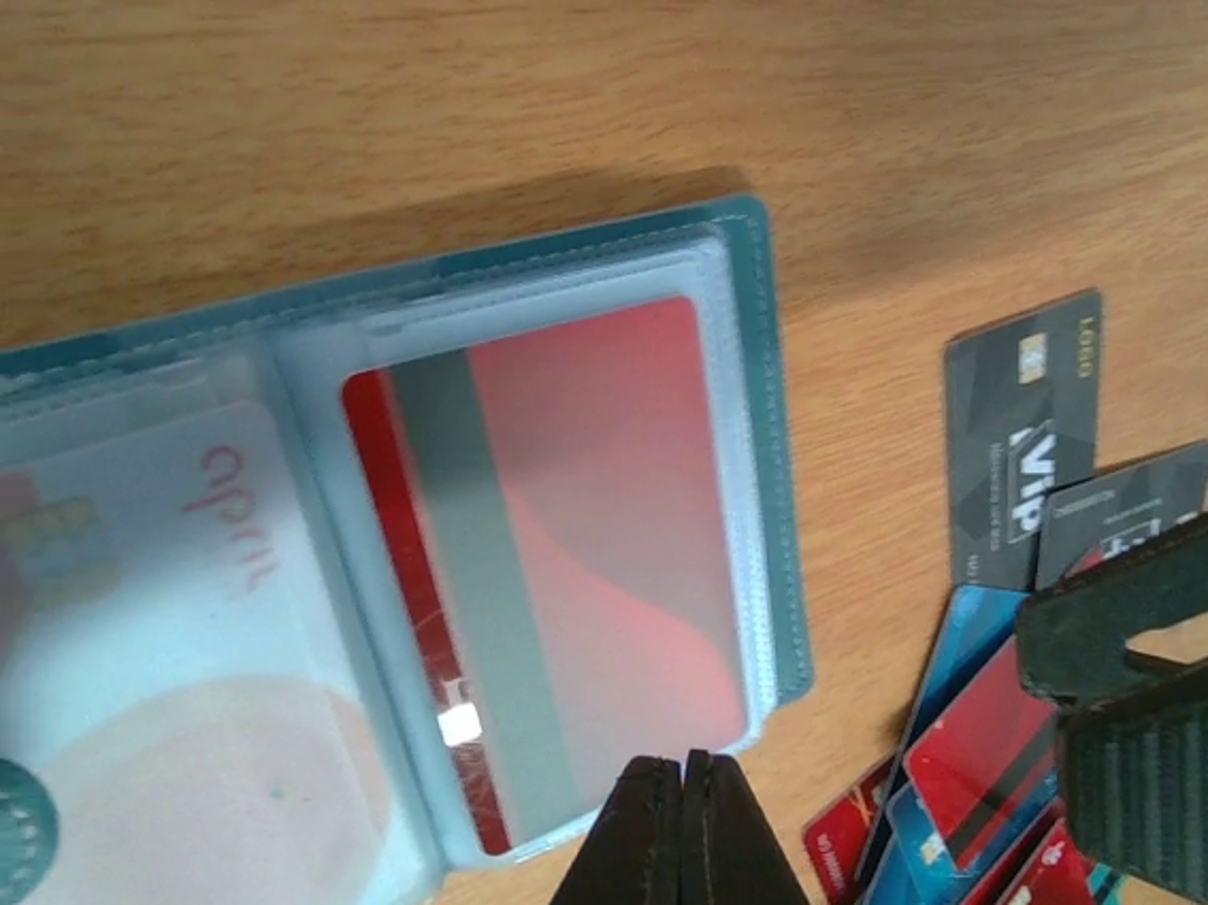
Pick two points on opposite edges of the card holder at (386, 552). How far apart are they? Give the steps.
Physical size ≈ 9.7 cm
Edge pixels: (317, 283), (437, 884)
Size in pixels = √((437 − 317)² + (884 − 283)²) = 613 px
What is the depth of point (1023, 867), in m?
0.24
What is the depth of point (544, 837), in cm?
14.4
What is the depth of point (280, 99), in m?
0.11
